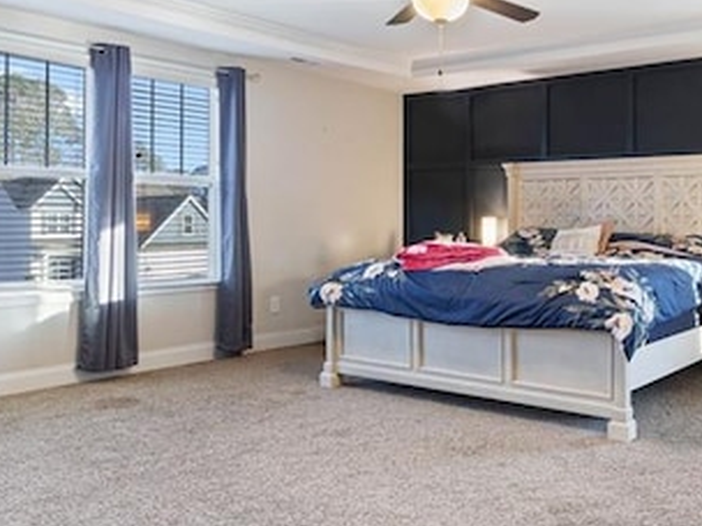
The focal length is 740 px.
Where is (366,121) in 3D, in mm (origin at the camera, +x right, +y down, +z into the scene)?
(174, -1381, 7367)

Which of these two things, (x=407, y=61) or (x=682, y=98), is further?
(x=407, y=61)

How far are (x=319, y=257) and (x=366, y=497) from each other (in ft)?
13.5

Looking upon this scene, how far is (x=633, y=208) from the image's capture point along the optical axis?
230 inches

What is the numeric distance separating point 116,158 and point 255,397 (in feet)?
6.38

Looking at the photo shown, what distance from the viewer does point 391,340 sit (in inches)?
187

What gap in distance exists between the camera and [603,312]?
11.7ft

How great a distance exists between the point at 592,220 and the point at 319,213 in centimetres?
247

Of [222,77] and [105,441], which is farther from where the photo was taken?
[222,77]

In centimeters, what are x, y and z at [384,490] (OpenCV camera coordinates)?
(15, 93, 307)

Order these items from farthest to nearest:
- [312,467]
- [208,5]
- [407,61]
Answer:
[407,61] → [208,5] → [312,467]

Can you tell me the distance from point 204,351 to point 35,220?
5.11 feet

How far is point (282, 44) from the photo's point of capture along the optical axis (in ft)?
19.2

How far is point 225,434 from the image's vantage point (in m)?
4.06

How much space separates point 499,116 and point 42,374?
167 inches

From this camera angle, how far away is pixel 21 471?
3.64 metres

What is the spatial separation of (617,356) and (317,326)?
3760 millimetres

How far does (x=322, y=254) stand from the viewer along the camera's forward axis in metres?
7.00

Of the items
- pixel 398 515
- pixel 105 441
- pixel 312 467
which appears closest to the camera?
pixel 398 515

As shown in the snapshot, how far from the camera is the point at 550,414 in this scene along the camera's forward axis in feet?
13.5

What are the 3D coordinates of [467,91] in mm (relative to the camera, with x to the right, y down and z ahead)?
(1138, -1670, 7147)

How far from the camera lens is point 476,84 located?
6.98m

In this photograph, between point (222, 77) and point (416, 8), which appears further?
point (222, 77)
